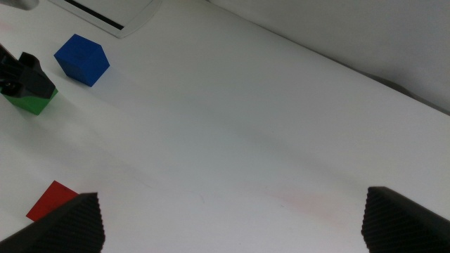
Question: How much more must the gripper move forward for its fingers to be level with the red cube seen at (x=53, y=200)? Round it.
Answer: 24 centimetres

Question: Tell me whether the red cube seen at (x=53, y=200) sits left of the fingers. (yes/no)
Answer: Yes

